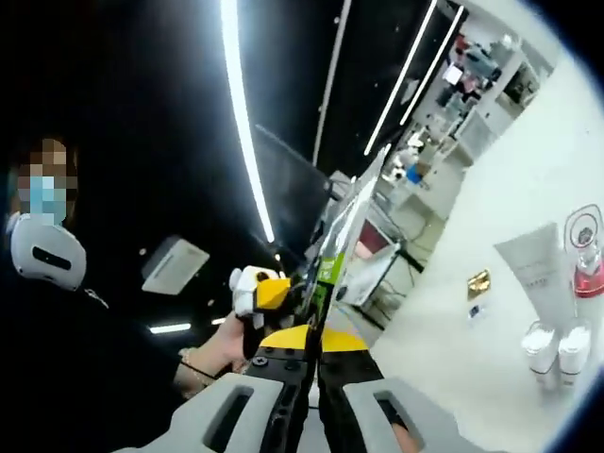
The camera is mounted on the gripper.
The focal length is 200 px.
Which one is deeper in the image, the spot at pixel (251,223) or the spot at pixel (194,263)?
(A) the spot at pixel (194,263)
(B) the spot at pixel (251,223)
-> (B) the spot at pixel (251,223)
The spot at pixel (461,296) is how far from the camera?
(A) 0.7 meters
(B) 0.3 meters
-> (B) 0.3 meters
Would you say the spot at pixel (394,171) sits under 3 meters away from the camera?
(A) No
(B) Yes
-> (A) No
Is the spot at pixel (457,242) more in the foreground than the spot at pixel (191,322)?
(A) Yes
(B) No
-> (A) Yes
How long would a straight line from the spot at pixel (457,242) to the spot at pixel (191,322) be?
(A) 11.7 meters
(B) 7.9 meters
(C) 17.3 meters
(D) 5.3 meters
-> (D) 5.3 meters
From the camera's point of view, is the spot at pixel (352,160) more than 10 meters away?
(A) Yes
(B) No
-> (B) No
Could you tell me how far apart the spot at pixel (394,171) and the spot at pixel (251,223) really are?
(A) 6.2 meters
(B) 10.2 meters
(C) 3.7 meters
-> (C) 3.7 meters
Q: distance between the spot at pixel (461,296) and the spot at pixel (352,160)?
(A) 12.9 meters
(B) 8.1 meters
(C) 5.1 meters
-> (C) 5.1 meters
